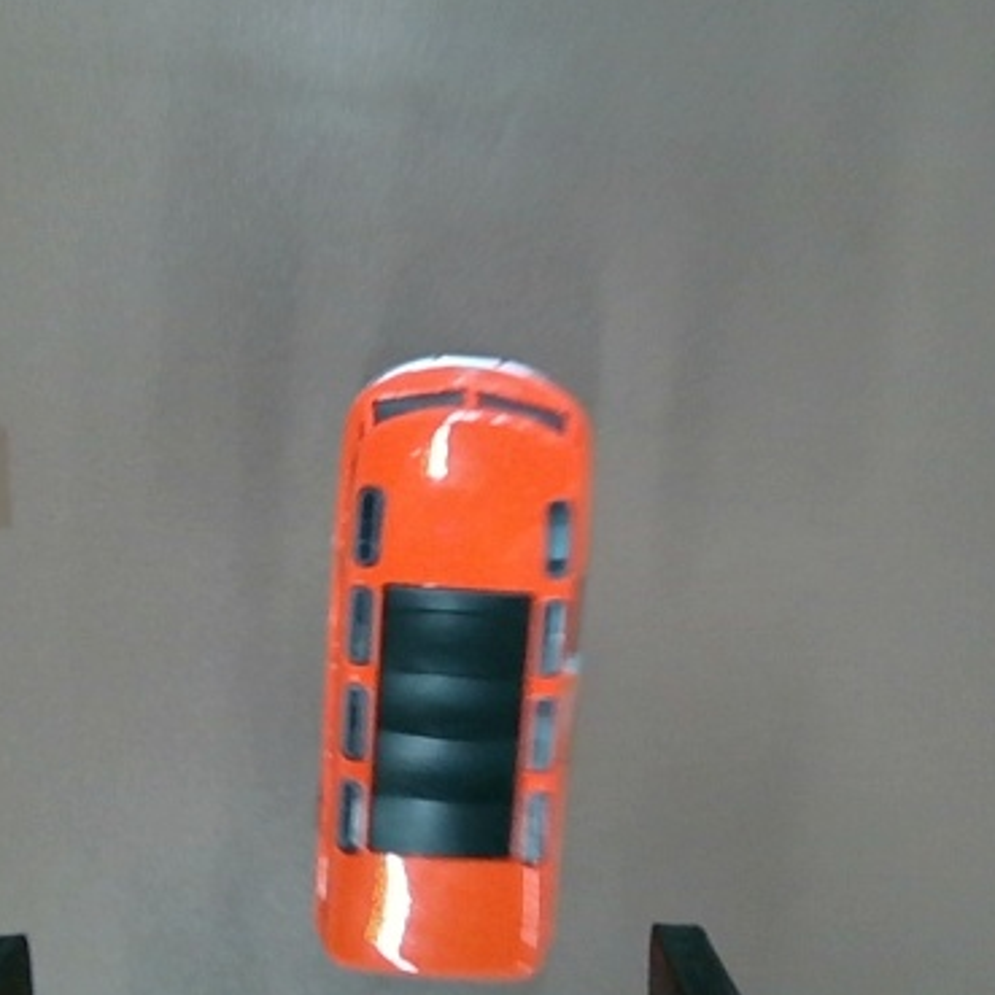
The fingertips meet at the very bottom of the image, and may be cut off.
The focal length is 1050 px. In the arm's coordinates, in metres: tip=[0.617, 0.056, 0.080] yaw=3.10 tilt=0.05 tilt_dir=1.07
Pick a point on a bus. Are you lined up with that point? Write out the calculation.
Bus: pixel (457, 680)
Spot straight below the gripper: (360, 869)
Error right in the picture ≈ 0.019 m
Error up in the picture ≈ 0.036 m
Picture right, in the arm's axes = (cos(yaw), sin(yaw)) = (cos(3.10), sin(3.10)) = (-0.999, 0.042)
Picture up, in the arm's axes = (-sin(yaw), cos(yaw)) = (-0.042, -0.999)
Move = error right × picture right + error up × picture up = 0.019 × (-0.999, 0.042) + 0.036 × (-0.042, -0.999) = (-0.020, -0.035) m
New position = tip + move = (0.617, 0.056) + (-0.020, -0.035) = (0.597, 0.021) m
Length of the move = √((-0.020)² + (-0.035)²) = 0.040 m
Lined up (within 0.02 m)? 0.040 ≥ 0.02, so no
